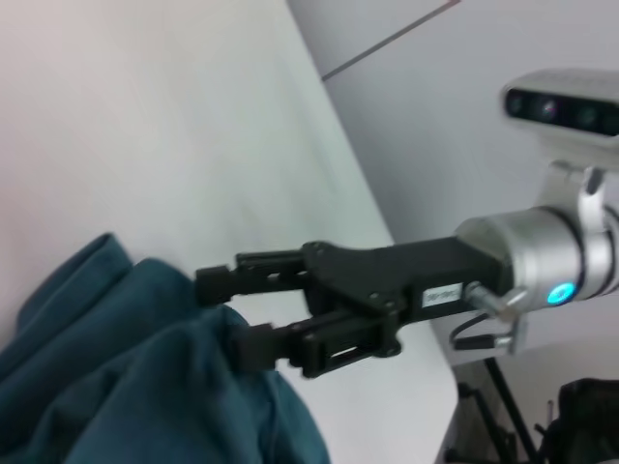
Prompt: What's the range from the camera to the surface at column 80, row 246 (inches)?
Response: About 13.0 inches.

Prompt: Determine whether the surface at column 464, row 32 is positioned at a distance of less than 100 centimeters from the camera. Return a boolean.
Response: True

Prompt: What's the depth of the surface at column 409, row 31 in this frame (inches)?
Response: About 24.0 inches.

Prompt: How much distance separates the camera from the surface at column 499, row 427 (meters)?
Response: About 2.419 meters.

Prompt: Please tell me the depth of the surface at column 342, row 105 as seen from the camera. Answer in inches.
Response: About 26.4 inches.

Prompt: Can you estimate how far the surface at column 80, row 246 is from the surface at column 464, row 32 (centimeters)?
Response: About 43.5 centimeters.

